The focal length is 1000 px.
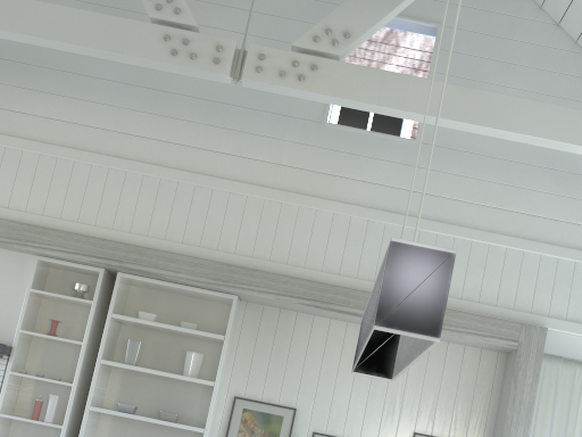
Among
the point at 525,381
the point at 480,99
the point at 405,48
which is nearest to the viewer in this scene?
the point at 480,99

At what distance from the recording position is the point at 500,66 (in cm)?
797

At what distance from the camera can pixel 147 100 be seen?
7.98 meters

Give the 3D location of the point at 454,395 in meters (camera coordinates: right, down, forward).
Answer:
(1.28, 1.39, 7.75)

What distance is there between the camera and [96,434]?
25.9ft

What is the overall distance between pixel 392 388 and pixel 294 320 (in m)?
0.94

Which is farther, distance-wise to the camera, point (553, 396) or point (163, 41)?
point (553, 396)

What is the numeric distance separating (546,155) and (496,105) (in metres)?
2.47

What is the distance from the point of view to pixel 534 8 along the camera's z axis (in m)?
8.08

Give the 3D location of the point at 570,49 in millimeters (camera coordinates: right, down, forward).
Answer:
(2224, -1342, 7986)

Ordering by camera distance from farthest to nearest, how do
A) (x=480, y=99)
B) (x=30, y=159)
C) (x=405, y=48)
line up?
(x=405, y=48), (x=30, y=159), (x=480, y=99)

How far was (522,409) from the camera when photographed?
23.9ft

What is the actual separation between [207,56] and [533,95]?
332 centimetres

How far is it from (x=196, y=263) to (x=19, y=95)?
194 centimetres

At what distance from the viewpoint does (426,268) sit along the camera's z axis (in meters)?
2.96

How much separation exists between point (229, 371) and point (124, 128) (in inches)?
81.0

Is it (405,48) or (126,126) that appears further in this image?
(405,48)

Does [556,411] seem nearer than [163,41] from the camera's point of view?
No

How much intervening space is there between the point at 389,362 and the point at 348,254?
2.91 metres

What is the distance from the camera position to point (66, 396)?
25.9ft

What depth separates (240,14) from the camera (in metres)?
8.12

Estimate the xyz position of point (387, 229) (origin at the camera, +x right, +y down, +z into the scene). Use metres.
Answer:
(0.74, 0.08, 7.71)

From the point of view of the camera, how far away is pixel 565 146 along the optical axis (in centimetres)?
548
